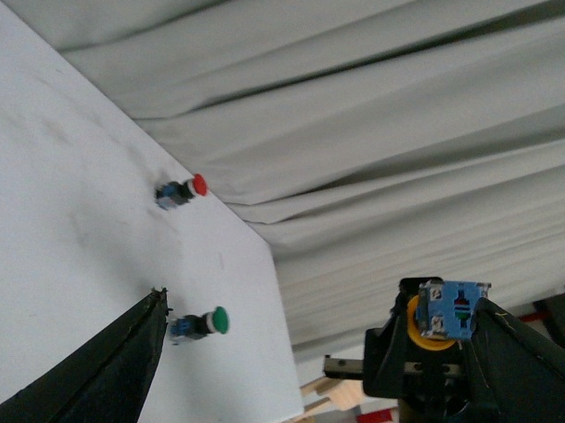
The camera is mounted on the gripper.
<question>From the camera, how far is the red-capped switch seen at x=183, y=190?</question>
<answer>57.9 centimetres</answer>
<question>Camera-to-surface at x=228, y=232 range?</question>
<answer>84.1 centimetres</answer>
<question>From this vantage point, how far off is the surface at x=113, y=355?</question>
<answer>7.3 centimetres</answer>
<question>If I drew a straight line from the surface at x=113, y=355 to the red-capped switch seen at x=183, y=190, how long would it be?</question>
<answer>52.4 centimetres</answer>
